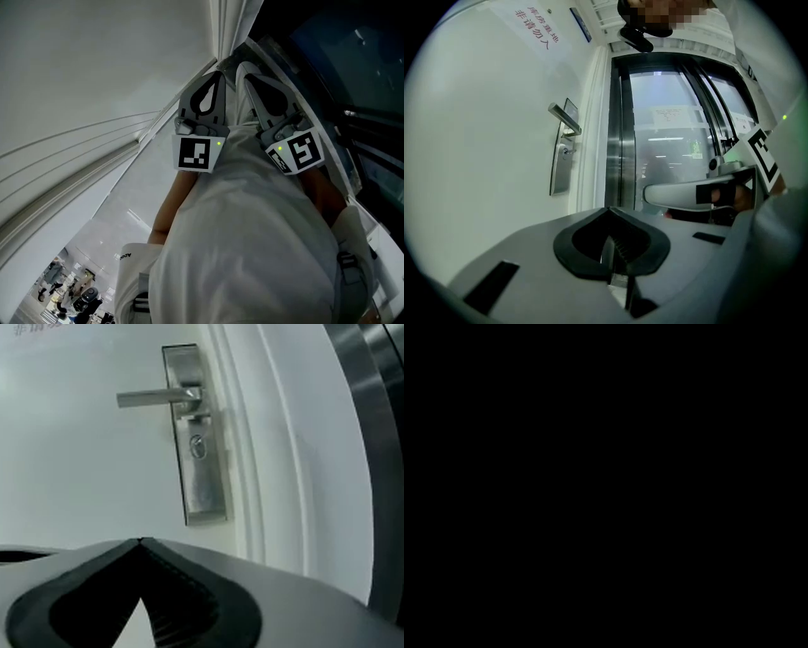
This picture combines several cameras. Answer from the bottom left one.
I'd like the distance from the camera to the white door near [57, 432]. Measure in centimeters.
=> 30.1 cm
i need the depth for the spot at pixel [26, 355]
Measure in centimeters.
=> 27.2 cm
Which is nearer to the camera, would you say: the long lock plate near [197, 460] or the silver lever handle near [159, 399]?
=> The silver lever handle
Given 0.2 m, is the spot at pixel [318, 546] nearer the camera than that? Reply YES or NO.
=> NO
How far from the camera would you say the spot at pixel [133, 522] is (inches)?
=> 13.3 in
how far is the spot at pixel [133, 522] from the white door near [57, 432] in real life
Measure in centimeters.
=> 21.2 cm
